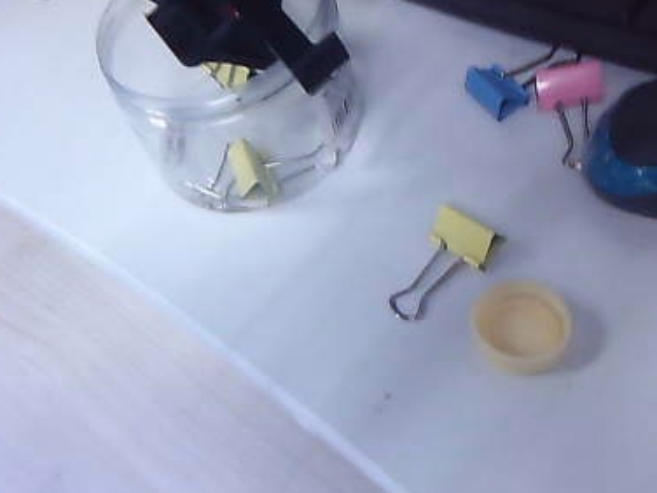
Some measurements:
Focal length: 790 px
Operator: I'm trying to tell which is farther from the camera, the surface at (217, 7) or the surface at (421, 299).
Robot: the surface at (421, 299)
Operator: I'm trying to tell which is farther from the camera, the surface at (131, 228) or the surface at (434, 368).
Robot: the surface at (131, 228)
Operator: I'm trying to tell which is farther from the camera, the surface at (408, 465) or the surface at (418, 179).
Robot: the surface at (418, 179)
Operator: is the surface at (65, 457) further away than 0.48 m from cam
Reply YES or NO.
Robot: NO
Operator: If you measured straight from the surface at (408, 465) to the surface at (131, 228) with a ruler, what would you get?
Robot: 0.171 m
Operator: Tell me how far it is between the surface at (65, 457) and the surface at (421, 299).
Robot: 0.190 m
